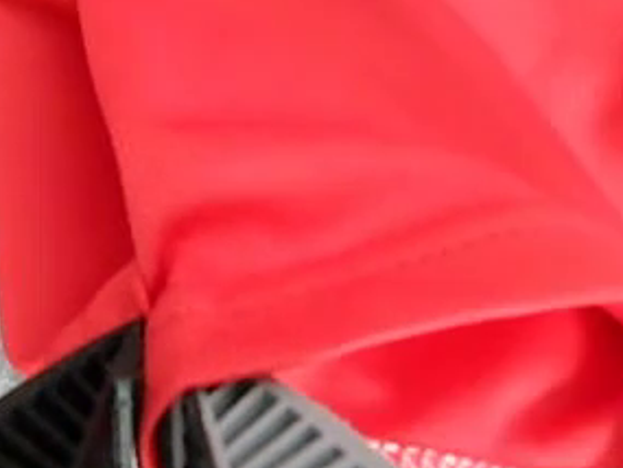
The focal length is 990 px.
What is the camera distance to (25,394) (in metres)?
0.110

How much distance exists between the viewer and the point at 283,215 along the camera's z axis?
0.137 meters

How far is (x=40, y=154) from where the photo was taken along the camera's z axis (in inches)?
6.53

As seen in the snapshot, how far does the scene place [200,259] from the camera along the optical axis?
133 mm

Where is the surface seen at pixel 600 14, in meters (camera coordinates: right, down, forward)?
(0.048, -0.037, 0.174)

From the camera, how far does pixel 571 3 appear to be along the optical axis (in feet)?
0.567

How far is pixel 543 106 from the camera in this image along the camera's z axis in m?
0.173

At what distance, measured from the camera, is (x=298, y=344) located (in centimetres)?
11.8

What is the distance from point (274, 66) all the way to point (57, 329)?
0.204ft

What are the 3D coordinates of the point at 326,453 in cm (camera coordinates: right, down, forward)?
(0.1, 2.2, 10.1)

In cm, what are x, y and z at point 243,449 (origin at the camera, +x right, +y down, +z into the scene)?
(-0.7, 2.2, 10.1)

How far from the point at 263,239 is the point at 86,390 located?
0.110 ft

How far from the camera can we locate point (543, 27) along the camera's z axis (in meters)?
0.173

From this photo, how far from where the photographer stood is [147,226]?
13.6cm
